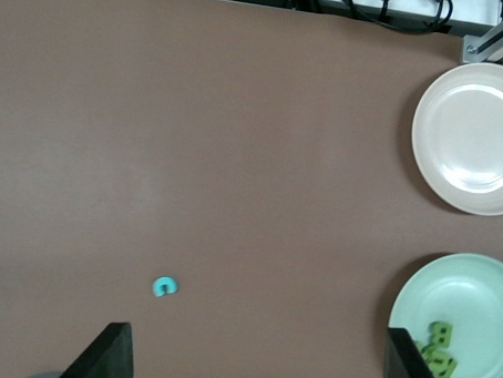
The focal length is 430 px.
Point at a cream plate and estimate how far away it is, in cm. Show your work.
Position in the image: (485, 130)
Edge pixels: (485, 63), (485, 214)
Span in pixels = 214 - 63 = 151 px
Real span ≈ 19.6 cm
Depth = focal length × real span / span in pixels = 430 × 19.6 / 151 = 55.8 cm
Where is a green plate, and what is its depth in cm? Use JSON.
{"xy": [468, 290], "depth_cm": 55.1}
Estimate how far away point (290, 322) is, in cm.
53.3
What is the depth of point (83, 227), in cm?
52.1
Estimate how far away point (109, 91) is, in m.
0.54
